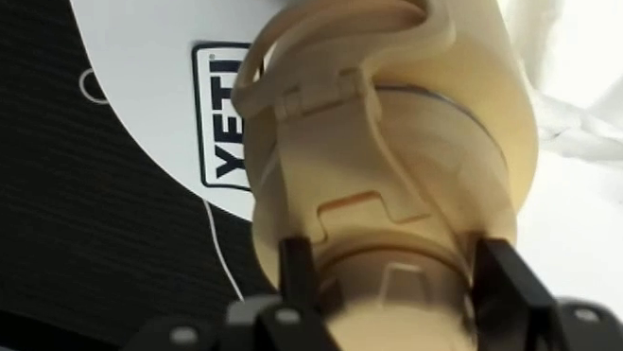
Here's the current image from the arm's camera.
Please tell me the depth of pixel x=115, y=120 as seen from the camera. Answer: 1.399 m.
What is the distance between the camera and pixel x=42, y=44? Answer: The depth is 1.326 m.
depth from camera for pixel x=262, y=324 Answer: 0.121 m or so.
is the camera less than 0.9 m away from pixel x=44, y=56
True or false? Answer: false
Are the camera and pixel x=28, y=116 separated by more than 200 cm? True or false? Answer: false
